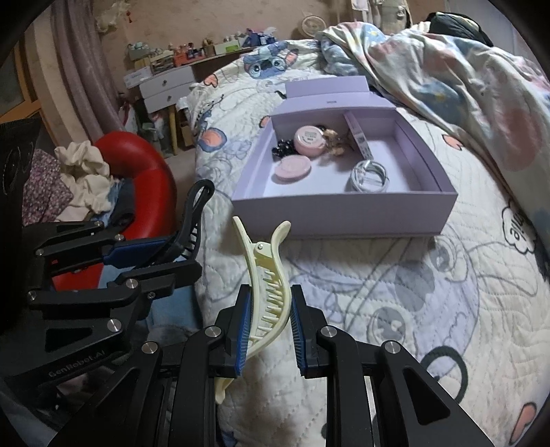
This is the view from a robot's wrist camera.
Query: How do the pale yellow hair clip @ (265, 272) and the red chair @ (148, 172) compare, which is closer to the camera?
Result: The pale yellow hair clip
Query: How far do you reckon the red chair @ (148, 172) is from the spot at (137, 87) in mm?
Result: About 1060 millimeters
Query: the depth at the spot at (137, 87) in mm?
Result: About 1061 millimeters
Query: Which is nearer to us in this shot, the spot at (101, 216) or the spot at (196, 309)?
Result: The spot at (196, 309)
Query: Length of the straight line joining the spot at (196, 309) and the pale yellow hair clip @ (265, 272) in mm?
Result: About 170 millimeters
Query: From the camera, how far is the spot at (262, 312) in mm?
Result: About 104 millimeters
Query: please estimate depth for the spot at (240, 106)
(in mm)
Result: About 479 millimeters
